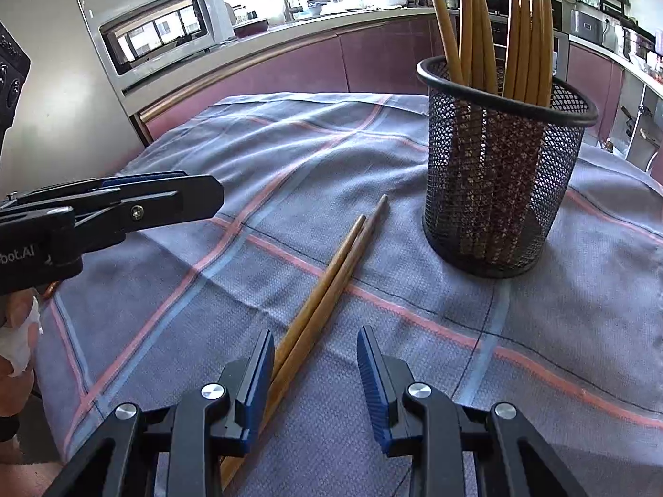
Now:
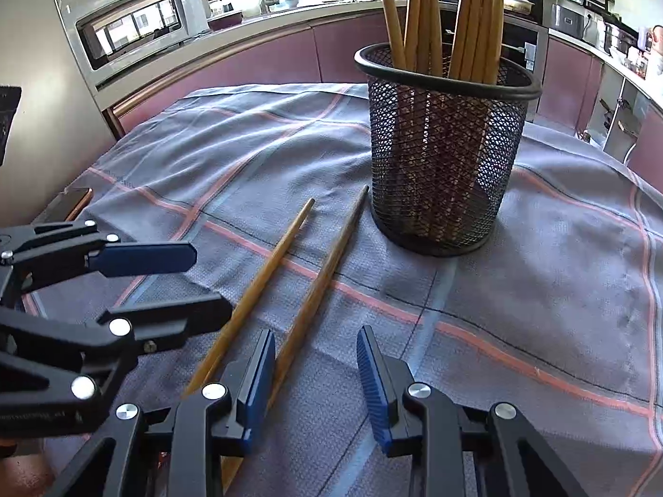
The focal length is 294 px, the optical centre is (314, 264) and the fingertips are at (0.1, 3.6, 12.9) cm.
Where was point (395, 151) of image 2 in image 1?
[452, 168]
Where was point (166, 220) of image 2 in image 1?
[205, 233]
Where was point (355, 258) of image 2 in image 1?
[411, 279]
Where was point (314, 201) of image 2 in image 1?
[365, 218]
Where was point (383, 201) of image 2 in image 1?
[439, 220]
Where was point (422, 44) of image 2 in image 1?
[476, 59]
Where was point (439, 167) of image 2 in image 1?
[497, 186]
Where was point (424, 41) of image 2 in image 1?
[478, 57]
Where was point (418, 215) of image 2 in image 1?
[475, 236]
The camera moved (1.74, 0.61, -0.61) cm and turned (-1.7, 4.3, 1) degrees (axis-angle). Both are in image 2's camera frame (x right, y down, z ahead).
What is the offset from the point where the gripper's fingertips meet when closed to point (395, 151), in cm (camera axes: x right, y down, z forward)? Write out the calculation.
In image 1: (452, 168)
Lens distortion: too large to triangulate
Depth by eye ≈ 12.2 cm
Right of the camera ≈ 3.7 cm
Down from the camera ≈ -5.1 cm
Offset = (right, down, depth) - fingertips = (3.7, -5.1, 12.2) - (0.1, 3.6, 12.9) = (3.6, -8.7, -0.7) cm
Between the fingers? no
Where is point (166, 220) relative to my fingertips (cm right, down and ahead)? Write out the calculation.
In image 1: (205, 233)
Lens distortion: too large to triangulate
Depth by eye ≈ 20.3 cm
Right of the camera ≈ -11.3 cm
Down from the camera ≈ -3.4 cm
Offset = (right, down, depth) - fingertips = (-11.3, -3.4, 20.3) - (0.1, 3.6, 12.9) = (-11.4, -7.0, 7.4) cm
Between the fingers? no
